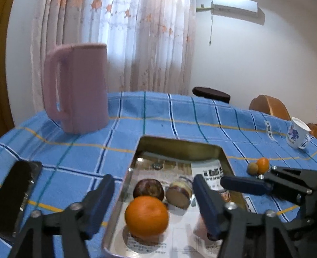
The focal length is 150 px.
[request] whats closer to the camera the flat tin tray @ column 176, row 145 or the dark round fruit @ column 148, row 187
[reply] dark round fruit
[request] Compute the depth of the blue checked cloth @ column 169, row 116 in camera coordinates. (in centimetres) Just the number.
[reply] 43.6
[request] How far from the camera would you say the pink jug @ column 79, row 87 is? (in centimetres) Just the number.
[reply] 28.4
[request] How far into the scene is pixel column 163, row 220, counting from the camera? (in centimetres) Just the number.
[reply] 12.5
[request] Depth reading at pixel column 144, row 144? (in centimetres) Just the number.
[reply] 26.0
[request] Distance of the flat tin tray @ column 176, row 145 relative to the dark round fruit @ column 148, row 187? (in centimetres) Just the number.
[reply] 10.6
[request] Check whether pixel column 98, row 17 lies at a greater depth than pixel column 248, row 98. Answer yes or no.
[reply] No.
